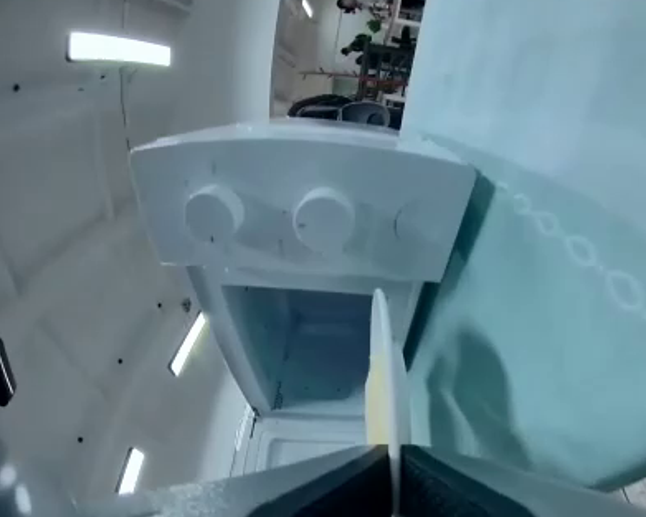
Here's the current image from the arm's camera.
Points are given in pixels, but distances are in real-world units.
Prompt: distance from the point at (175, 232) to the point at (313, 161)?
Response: 10.7 cm

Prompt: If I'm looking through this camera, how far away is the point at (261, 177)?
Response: 15.8 cm

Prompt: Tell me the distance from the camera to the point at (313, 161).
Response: 15.3 cm

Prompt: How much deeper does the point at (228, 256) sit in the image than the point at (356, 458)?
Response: 11.1 cm

